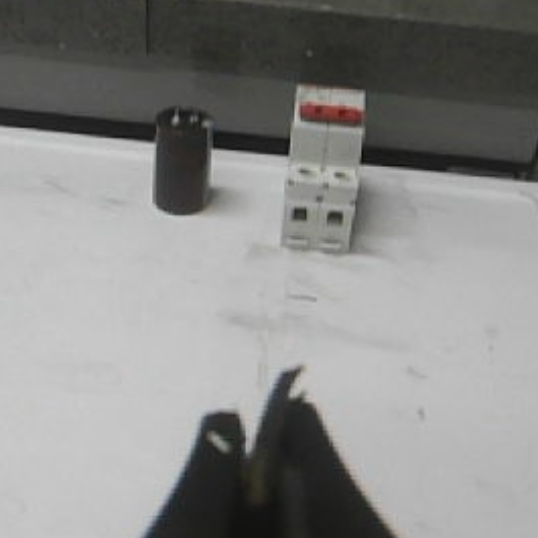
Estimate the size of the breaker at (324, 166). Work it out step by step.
Physical size ≈ 8.4 cm
Edges: (316, 251), (332, 87)
Size in pixels = √((332 − 316)² + (251 − 87)²) = 165 px
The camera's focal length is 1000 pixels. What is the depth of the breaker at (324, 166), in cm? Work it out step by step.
Depth = focal length × physical size ÷ size in pixels = 1000 × 8.4 ÷ 165 = 50.9 cm
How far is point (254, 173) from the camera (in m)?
0.57
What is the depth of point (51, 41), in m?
0.56
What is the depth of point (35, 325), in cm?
44.9
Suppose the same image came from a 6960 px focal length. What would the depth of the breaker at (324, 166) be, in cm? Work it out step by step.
Depth = focal length × physical size ÷ size in pixels = 6960 × 8.4 ÷ 165 = 354.3 cm
